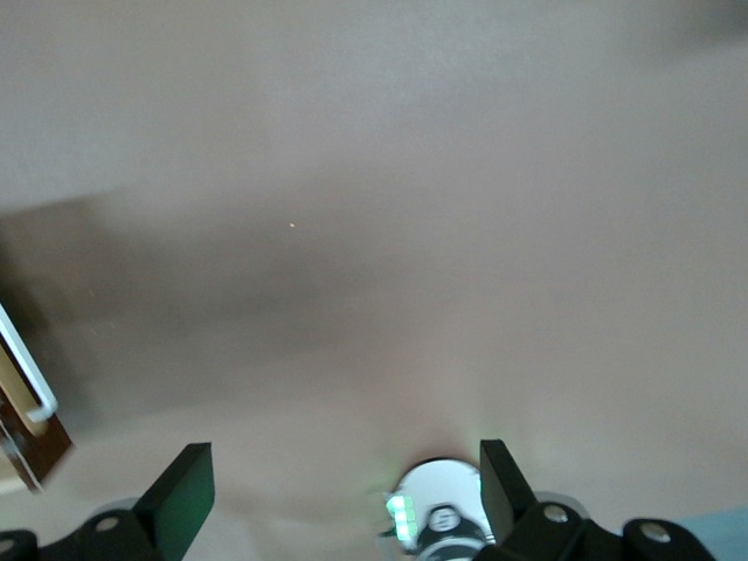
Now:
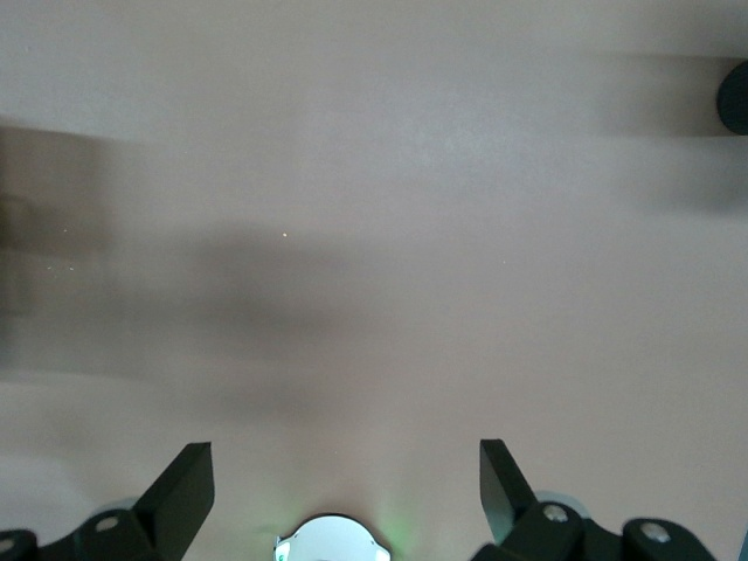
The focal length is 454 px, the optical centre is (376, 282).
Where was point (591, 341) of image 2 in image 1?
[633, 224]
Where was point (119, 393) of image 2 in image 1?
[201, 417]
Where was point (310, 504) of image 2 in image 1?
[405, 457]
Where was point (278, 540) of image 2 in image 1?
[387, 495]
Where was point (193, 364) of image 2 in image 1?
[254, 371]
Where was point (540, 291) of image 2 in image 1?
[565, 192]
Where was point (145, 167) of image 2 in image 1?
[136, 208]
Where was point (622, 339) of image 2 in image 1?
[664, 211]
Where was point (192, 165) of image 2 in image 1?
[178, 190]
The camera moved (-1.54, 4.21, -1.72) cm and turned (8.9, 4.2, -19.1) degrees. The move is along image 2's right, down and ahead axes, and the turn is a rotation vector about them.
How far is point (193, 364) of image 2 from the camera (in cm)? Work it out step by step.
In image 1: (254, 371)
Lens distortion: small
Without the rotation = (254, 371) rotated by (-8.9, -4.2, 19.1) degrees = (177, 395)
Shift in y = 395 - 364 = 31 px
Pixels from centre = 395 - 282 = 113 px
Depth = (focal length * move down - pixels from centre * move ahead) / shift = (454 * 4.21 - 113 * (-1.72)) / 31 = (1911.34 - (-194.36)) / 31 = 2105.7 / 31 = 67.9 cm
